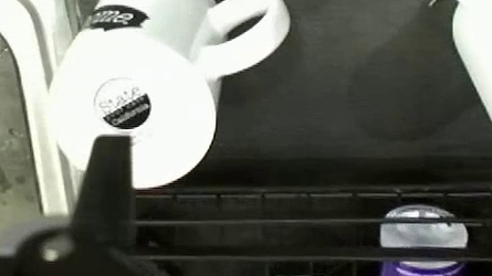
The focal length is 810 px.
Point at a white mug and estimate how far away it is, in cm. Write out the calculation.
Location: (149, 57)
Endpoints: (88, 19), (216, 106)
Span in pixels = √((216 - 88)² + (106 - 19)²) = 155 px
Actual span ≈ 8.2 cm
Distance from the camera = focal length · actual span / span in pixels = 810 · 8.2 / 155 = 42.9 cm
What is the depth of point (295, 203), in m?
0.497
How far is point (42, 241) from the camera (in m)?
0.113
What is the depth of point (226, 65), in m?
0.413
